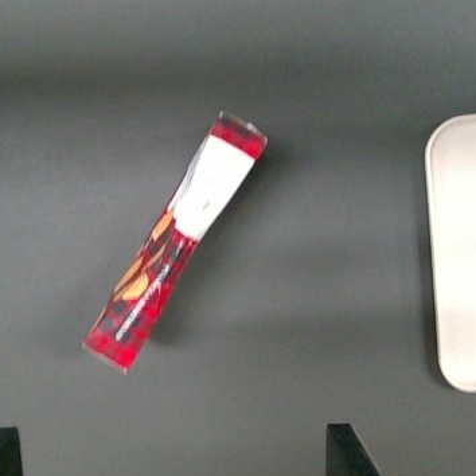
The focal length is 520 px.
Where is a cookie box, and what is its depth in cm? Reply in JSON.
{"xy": [174, 244], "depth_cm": 38.6}
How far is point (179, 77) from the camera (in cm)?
47.3
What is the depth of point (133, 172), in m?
0.48
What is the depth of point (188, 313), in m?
0.51
